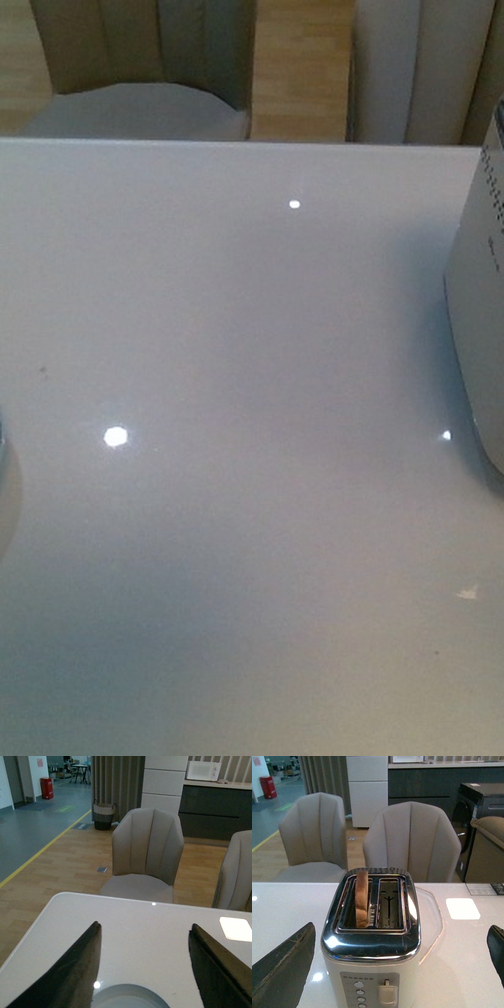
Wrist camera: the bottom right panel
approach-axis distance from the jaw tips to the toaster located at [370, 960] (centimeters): 10.9
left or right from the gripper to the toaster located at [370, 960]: left
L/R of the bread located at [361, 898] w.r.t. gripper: left
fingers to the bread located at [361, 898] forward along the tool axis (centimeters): 20.1
